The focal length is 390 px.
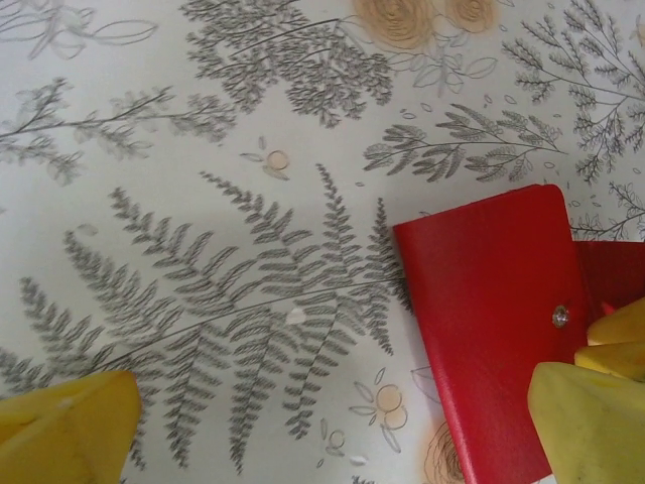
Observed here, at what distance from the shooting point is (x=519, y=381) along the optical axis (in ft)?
0.498

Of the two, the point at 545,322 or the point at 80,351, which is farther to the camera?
the point at 545,322

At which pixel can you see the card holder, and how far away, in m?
(494, 313), 0.152 m

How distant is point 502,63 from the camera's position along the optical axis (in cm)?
18.8

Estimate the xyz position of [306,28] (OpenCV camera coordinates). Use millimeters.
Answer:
(-8, -86, 158)

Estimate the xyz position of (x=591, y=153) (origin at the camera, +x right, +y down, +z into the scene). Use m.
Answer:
(0.136, -0.046, 0.200)

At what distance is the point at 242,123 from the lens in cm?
14.5

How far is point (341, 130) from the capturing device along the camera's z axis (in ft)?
0.516

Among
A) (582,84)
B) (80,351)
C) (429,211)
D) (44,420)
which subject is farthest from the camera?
(582,84)

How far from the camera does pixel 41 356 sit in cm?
11.8

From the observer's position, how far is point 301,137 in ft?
0.498

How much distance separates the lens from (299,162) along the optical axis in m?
0.150

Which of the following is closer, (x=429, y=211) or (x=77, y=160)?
(x=77, y=160)

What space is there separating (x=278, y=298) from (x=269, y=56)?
9.3cm

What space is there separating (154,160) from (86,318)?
0.056 m

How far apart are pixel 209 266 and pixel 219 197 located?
2.5cm

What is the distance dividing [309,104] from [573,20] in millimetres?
161

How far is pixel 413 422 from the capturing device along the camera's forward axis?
153 millimetres
